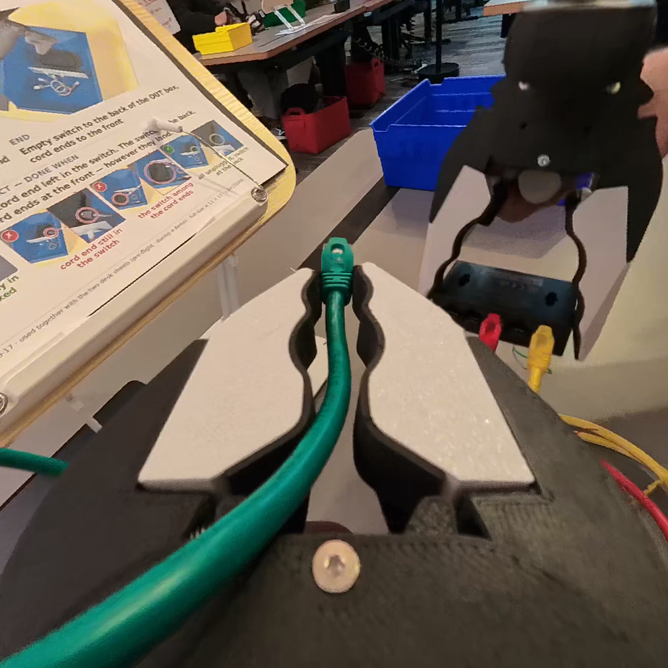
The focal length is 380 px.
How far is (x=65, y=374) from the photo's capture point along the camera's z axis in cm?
19.6

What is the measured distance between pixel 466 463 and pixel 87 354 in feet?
0.66

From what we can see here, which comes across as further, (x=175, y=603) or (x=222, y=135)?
(x=222, y=135)

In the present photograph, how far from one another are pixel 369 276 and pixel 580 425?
0.811ft

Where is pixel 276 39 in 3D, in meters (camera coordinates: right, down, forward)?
(-0.330, -1.699, 2.054)

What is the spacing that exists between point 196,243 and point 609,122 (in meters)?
0.24

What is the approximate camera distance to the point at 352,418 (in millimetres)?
336

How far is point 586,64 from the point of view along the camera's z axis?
12.2cm

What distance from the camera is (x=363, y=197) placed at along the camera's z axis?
597 mm

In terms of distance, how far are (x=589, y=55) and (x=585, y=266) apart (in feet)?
0.39

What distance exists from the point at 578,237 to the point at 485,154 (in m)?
0.07

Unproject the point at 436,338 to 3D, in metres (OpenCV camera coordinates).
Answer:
(0.025, 0.001, 0.094)

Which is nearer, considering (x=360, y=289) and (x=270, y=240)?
(x=360, y=289)

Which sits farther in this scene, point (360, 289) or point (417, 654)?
point (360, 289)

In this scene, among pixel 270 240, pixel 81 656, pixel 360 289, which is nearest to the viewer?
pixel 81 656

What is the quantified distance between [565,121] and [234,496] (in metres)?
0.23

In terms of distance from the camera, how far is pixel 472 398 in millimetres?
78

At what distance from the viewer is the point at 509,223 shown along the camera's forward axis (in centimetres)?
47.6

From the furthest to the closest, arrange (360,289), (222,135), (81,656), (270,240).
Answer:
(270,240), (222,135), (360,289), (81,656)

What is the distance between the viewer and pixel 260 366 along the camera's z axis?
0.09m

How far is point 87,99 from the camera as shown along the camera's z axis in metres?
0.25

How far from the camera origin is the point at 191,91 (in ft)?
0.94

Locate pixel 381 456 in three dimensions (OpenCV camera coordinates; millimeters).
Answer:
(9, 22, 71)
